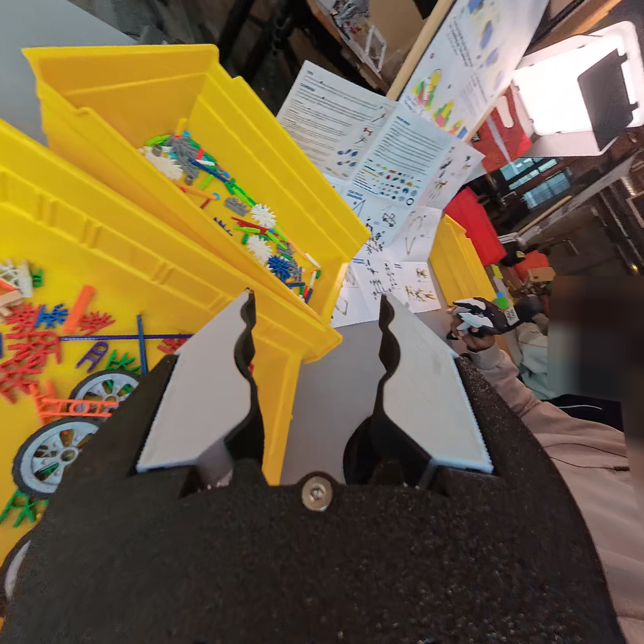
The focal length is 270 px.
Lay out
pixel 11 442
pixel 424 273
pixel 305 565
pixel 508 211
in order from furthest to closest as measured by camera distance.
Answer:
pixel 508 211, pixel 424 273, pixel 11 442, pixel 305 565

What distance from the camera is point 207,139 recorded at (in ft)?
1.156

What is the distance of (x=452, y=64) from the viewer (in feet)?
1.418

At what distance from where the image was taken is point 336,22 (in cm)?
145.8

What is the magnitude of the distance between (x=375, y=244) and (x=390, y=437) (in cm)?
63.0

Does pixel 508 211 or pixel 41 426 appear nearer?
pixel 41 426

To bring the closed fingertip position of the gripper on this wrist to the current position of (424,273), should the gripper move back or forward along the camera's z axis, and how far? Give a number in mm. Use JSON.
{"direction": "forward", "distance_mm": 638}

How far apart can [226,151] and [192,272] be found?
9.72 inches

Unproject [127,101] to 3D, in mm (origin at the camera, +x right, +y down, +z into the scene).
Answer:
(-170, -193, 236)

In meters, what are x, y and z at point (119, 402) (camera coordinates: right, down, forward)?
(-0.146, 0.058, 0.195)

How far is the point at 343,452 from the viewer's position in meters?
0.344

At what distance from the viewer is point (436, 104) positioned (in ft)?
1.557

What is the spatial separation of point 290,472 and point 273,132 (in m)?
0.397

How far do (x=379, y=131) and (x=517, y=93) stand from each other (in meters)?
0.603

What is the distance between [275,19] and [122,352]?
1.940 m

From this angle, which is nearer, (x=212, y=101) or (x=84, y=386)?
(x=84, y=386)

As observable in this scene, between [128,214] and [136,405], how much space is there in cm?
14.6

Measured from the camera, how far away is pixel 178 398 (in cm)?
7.6

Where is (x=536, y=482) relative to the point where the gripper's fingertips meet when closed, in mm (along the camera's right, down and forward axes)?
(46, 49, -95)

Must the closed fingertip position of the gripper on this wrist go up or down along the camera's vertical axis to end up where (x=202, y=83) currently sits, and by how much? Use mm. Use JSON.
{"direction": "up", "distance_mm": 262}

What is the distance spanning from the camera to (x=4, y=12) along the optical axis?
0.254m

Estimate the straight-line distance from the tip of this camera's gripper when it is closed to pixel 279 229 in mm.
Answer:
290

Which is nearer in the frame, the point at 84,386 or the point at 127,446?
the point at 127,446

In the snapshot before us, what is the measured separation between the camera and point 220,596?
4.0 centimetres

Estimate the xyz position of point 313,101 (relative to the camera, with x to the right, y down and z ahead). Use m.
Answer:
(-0.011, -0.278, 0.340)

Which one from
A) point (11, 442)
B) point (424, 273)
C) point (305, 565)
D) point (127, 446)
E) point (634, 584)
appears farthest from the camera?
point (424, 273)

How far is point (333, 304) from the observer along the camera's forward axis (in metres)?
0.363
